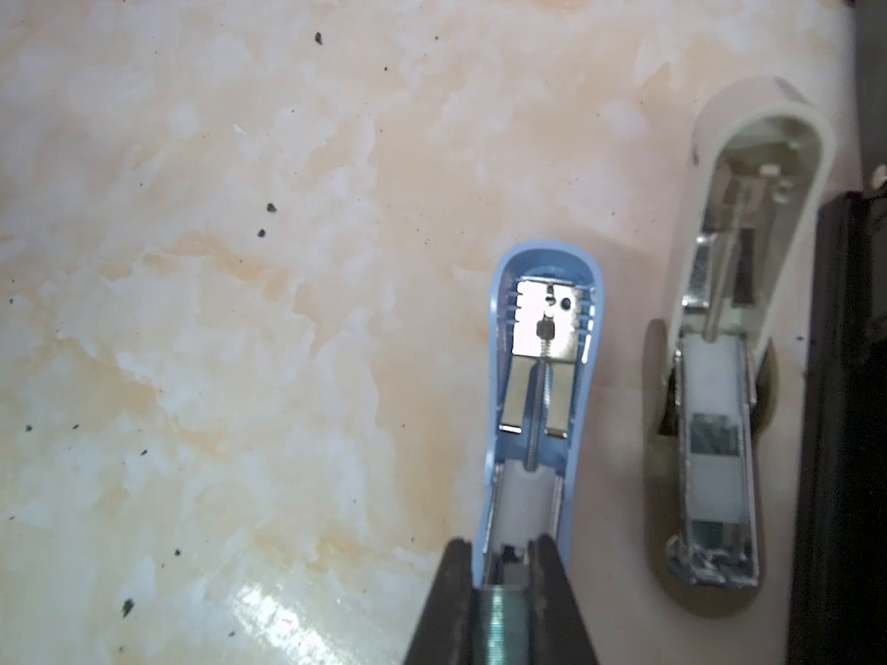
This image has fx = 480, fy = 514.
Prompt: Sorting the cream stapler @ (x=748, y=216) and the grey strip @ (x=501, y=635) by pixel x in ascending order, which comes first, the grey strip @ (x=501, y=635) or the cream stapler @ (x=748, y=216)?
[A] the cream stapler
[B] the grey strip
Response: B

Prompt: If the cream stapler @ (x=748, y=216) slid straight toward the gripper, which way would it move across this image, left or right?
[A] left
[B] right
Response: A

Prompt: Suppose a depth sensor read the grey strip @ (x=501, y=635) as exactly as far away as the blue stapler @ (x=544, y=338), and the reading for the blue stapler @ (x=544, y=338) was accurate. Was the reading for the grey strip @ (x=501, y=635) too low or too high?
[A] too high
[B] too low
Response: A

